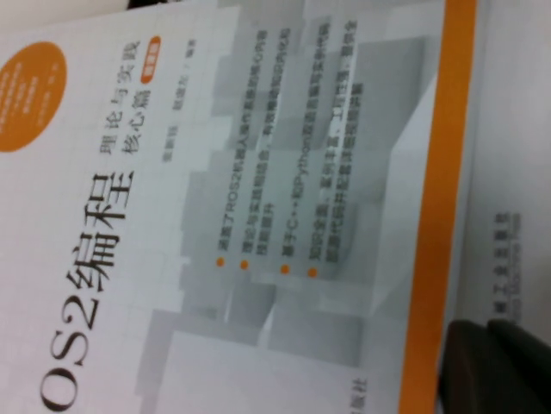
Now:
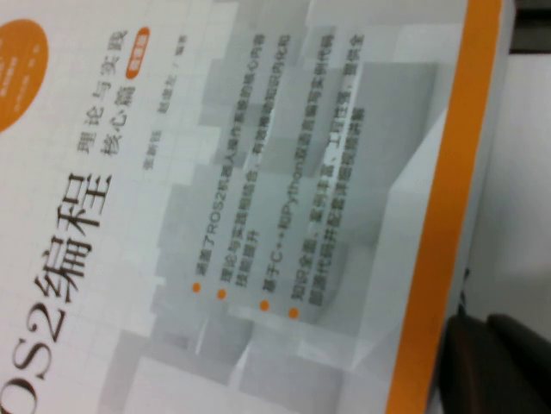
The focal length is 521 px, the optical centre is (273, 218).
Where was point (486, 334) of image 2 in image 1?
on the gripper
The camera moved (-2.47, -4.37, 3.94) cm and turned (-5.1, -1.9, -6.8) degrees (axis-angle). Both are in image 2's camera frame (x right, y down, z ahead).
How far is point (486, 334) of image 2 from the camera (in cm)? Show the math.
Same point in image 1: it moves with the camera, so can't triangulate
Estimated depth ≈ 10.5 cm
